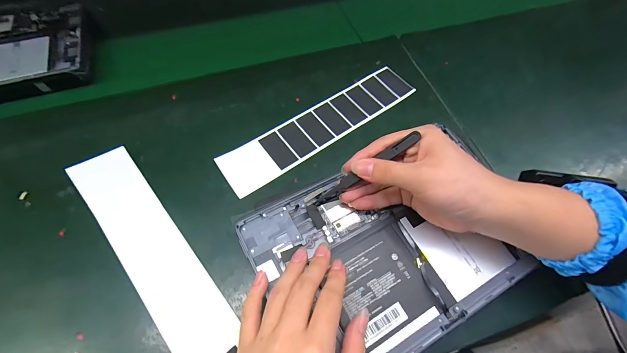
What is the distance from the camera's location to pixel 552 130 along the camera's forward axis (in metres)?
0.38

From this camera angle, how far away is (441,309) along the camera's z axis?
9.97 inches

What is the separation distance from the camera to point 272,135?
360 millimetres

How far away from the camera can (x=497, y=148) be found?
364mm

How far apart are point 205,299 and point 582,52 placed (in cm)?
64.5

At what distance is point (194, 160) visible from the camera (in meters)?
0.34

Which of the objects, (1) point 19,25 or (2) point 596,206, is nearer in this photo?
(2) point 596,206

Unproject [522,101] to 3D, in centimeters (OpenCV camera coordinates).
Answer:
(28.6, -10.3, 40.9)

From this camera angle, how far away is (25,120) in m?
0.36

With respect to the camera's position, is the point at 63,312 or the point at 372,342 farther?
the point at 63,312

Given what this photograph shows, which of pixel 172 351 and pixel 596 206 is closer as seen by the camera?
pixel 596 206

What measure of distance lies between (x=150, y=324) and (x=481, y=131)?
1.362 feet

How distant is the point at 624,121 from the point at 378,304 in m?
0.42

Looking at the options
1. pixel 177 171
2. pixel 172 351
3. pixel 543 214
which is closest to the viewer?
pixel 543 214

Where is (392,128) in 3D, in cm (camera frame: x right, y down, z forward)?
(9.9, -6.0, 37.1)

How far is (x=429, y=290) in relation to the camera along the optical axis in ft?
0.85

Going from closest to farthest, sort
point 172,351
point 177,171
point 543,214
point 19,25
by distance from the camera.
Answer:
point 543,214 < point 172,351 < point 177,171 < point 19,25

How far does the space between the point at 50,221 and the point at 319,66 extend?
36.0 centimetres

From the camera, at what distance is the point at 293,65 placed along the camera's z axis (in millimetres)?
423

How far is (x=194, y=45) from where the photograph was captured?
46.9 centimetres

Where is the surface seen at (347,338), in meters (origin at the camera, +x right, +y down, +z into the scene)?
(0.025, 0.121, 0.223)

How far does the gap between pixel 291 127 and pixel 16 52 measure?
37.2 centimetres

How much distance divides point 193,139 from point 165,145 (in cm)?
3.1
